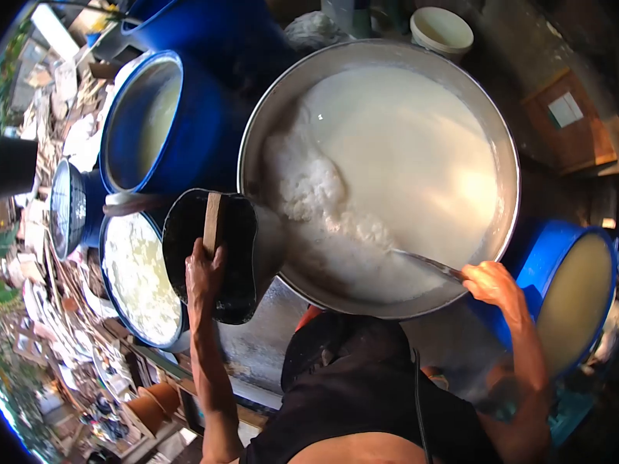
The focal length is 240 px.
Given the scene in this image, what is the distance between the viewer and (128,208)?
584mm

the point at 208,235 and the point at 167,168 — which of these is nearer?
the point at 208,235

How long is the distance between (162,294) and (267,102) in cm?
68.7

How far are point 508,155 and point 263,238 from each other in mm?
692

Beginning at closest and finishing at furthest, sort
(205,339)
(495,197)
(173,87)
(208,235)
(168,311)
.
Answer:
(205,339) < (208,235) < (495,197) < (168,311) < (173,87)

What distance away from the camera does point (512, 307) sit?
0.959 ft

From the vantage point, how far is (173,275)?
482 mm

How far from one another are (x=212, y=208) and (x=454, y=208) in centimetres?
67.0

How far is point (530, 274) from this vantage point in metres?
0.476

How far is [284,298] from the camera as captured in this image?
152.8 centimetres

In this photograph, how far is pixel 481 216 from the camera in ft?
1.988

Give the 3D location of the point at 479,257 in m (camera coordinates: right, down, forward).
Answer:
(0.539, 0.082, 0.608)

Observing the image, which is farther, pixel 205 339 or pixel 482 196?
pixel 482 196

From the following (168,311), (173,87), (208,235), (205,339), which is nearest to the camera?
(205,339)

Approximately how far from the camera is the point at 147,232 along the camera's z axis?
644mm

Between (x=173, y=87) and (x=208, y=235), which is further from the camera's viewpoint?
(x=173, y=87)

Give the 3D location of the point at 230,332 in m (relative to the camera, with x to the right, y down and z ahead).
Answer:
(-0.614, 0.773, 1.634)

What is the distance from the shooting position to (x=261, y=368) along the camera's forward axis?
5.345 ft

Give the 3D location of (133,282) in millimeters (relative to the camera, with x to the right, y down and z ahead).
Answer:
(-672, 190, 701)

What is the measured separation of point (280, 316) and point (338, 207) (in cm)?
110.6

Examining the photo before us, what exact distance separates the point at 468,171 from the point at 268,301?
1395mm

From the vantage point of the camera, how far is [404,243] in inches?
26.14

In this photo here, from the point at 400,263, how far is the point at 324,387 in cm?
46.7
